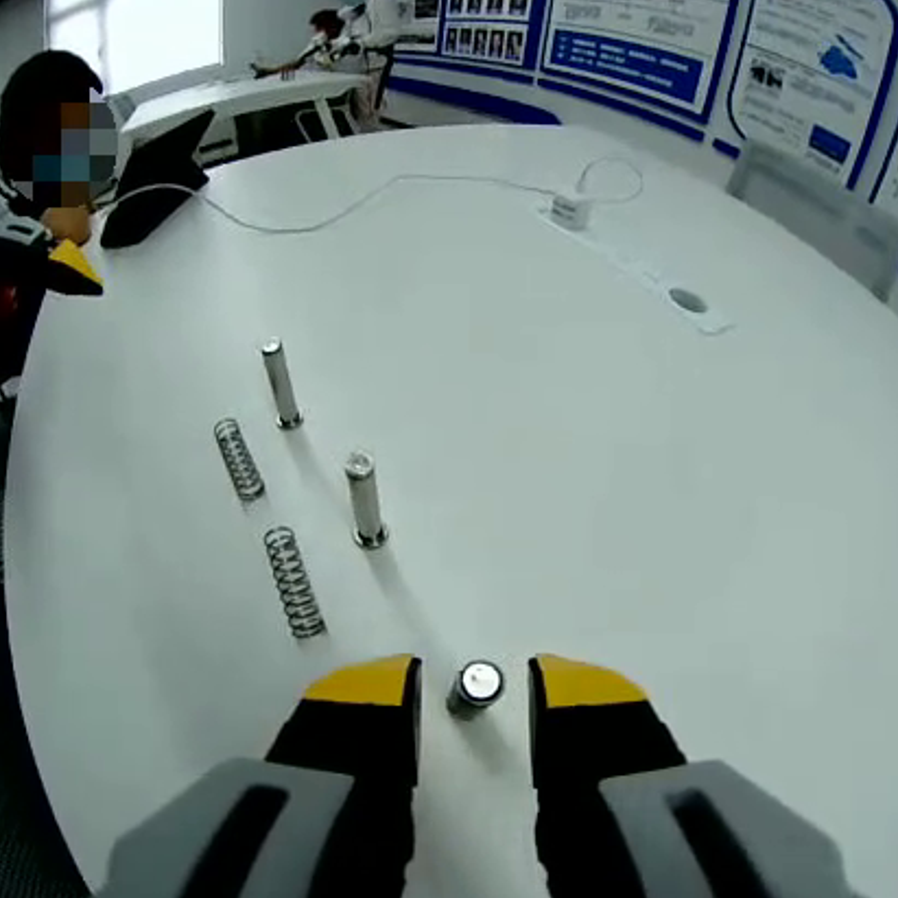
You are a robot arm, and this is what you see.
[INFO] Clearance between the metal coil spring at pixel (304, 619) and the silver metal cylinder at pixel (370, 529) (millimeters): 27 mm
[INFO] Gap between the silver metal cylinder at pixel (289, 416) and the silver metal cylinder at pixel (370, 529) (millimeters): 79 mm
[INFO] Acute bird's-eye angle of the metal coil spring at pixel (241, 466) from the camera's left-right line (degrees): 53 deg
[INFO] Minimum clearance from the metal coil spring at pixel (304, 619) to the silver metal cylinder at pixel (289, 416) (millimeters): 66 mm
